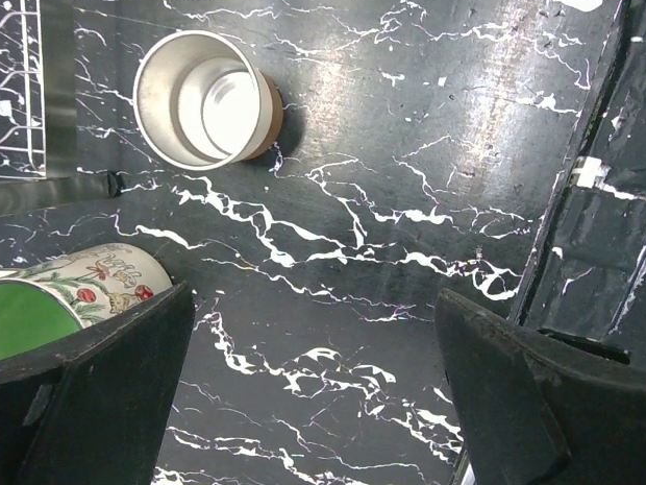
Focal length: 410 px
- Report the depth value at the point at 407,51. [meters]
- 0.289 m
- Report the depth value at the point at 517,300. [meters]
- 0.316 m
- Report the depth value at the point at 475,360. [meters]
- 0.110 m
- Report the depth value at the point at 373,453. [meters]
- 0.361 m
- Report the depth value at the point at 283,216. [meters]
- 0.326 m
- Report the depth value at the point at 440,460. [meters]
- 0.354 m
